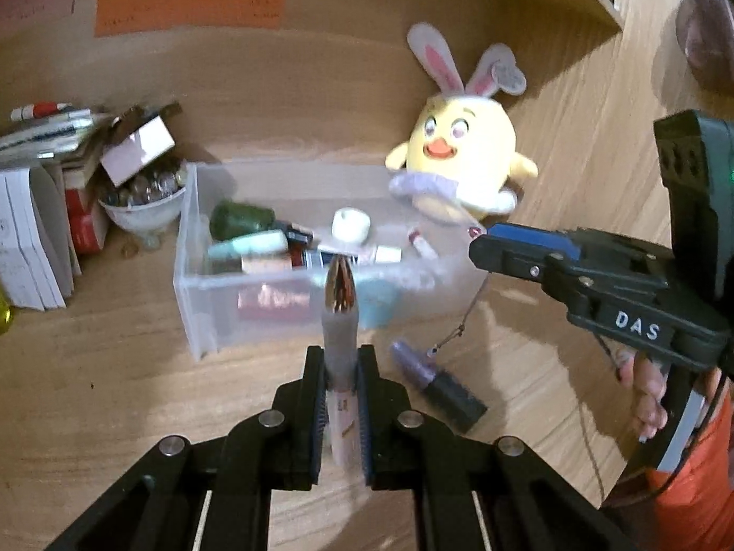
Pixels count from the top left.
Question: From this vantage point, how far off is the counter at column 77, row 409?
Answer: 156 millimeters.

Question: To pick up the purple-and-black tube, how wide is it across?
Answer: 24 millimeters.

Question: What's the z-distance of the purple-and-black tube from the camera?
Answer: 212 millimeters.

